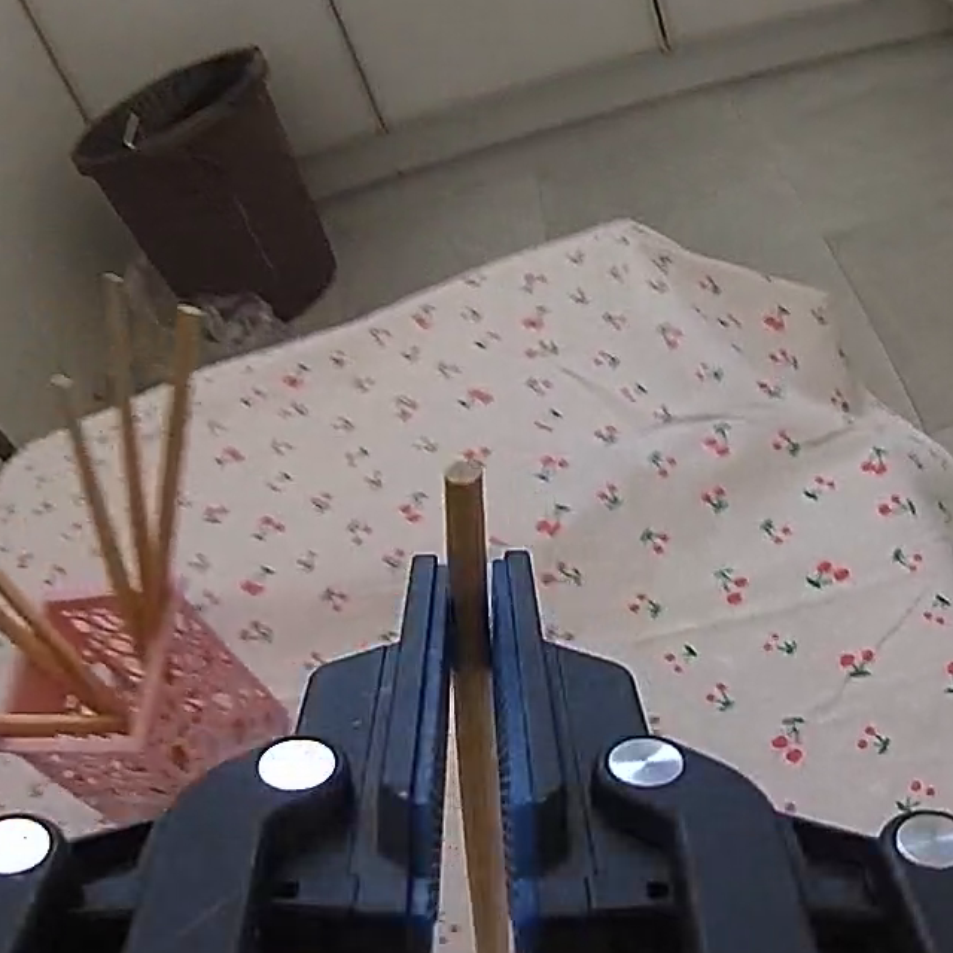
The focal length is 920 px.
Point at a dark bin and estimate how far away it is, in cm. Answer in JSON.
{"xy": [192, 160], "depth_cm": 95.8}
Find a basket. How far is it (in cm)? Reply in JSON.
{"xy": [201, 712], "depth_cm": 32.8}
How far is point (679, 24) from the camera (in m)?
1.16
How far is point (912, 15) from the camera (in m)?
1.14
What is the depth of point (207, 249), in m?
1.04
